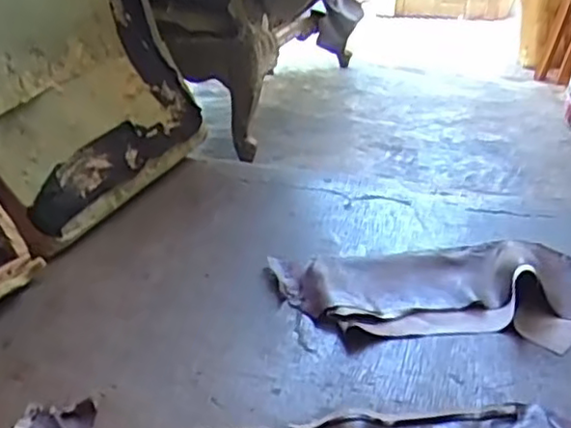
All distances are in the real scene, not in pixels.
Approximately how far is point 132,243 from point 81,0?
1.545 ft

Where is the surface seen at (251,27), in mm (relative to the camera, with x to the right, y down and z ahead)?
(-83, -452, 1610)

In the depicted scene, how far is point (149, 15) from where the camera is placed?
1.42 metres

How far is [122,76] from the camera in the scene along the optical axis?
4.345 ft

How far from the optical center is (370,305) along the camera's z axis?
0.97 meters

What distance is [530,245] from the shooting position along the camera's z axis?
1.07m

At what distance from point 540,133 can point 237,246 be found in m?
1.34

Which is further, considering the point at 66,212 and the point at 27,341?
the point at 66,212

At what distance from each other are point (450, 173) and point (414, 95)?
719 millimetres

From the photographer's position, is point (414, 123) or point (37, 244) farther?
point (414, 123)

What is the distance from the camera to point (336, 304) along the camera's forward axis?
0.96m

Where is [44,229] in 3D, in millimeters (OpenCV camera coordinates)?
(-395, 26, 1101)

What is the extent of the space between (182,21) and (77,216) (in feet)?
2.09

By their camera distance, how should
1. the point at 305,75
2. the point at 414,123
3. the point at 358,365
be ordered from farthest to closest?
the point at 305,75 > the point at 414,123 > the point at 358,365

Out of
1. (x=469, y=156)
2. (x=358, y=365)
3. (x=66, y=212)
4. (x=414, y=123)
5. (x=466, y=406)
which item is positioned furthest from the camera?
(x=414, y=123)

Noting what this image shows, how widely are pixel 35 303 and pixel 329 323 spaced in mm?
448

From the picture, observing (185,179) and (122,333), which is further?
(185,179)

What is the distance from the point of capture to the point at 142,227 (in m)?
1.20

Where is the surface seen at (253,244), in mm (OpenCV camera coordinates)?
(-55, 52, 1131)

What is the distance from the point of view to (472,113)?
7.536ft

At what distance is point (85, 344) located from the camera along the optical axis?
0.93 metres

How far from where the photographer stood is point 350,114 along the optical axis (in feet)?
7.31

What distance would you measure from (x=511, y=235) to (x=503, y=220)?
9.4 centimetres
